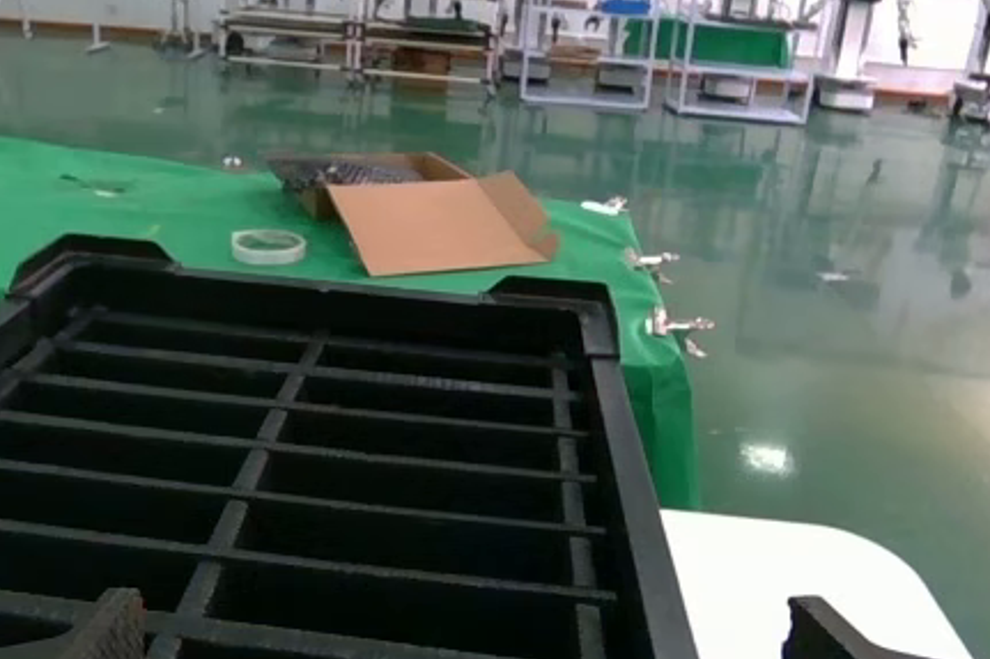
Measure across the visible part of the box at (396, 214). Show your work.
Physical size ≈ 27.5 cm
Opposite edges: (311, 214), (545, 214)
Size in pixels = 545 - 311 = 234 px
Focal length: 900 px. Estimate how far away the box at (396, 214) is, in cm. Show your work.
Distance from the camera = focal length · physical size / size in pixels = 900 · 27.5 / 234 = 105.8 cm
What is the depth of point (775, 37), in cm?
545.6
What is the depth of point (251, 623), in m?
0.335
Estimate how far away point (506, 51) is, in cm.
605.1
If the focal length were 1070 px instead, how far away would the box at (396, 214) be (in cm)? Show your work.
Distance from the camera = focal length · physical size / size in pixels = 1070 · 27.5 / 234 = 125.7 cm
